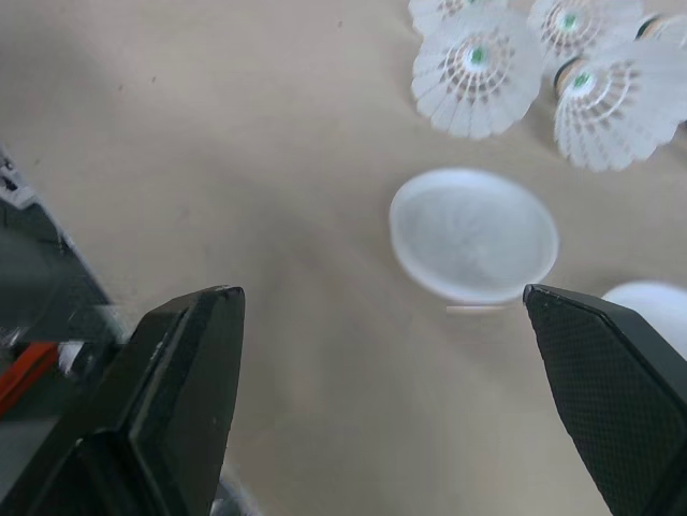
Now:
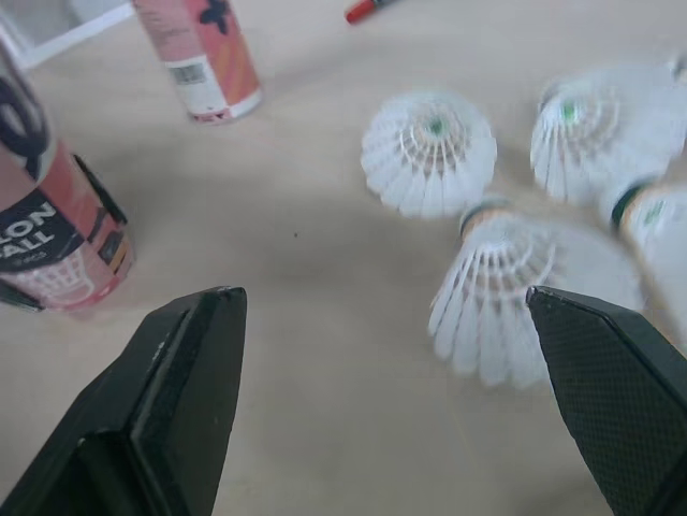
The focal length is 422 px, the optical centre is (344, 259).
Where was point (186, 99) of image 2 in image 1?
out of view
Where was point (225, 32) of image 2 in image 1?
out of view
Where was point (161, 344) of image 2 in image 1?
on the gripper
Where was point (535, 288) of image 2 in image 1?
on the gripper
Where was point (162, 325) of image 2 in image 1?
on the gripper
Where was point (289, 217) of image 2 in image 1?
out of view
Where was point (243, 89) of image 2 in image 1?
out of view
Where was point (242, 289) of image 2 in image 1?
on the gripper
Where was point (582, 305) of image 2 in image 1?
on the gripper
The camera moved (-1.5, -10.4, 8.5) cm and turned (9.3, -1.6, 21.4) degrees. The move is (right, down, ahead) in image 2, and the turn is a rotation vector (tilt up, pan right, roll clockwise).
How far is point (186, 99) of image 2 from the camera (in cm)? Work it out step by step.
Match in image 1: out of view, so can't triangulate
Depth by eye ≈ 32.9 cm
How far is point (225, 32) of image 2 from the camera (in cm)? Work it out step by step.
Match in image 1: out of view, so can't triangulate
Depth by eye ≈ 30.1 cm
